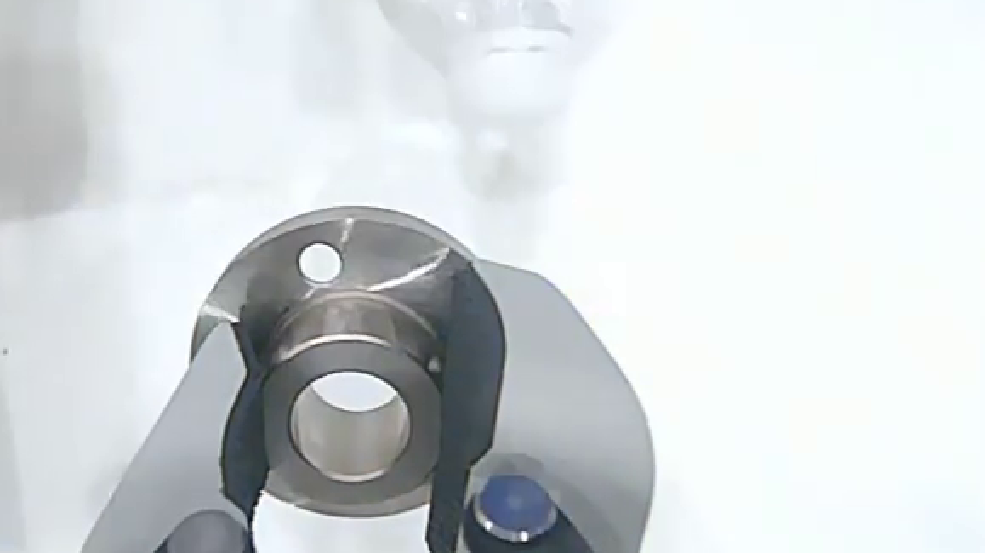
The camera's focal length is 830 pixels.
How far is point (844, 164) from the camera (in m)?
0.233
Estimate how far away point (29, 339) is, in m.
0.269
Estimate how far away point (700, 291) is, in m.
0.241
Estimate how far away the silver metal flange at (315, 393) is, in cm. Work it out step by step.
Physical span ~ 4.7 cm
Edges: (295, 504), (350, 207)
Span in pixels = sqrt((350 - 295)**2 + (504 - 207)**2) = 302 px
Distance = focal length * physical span / span in pixels = 830 * 4.7 / 302 = 12.9 cm
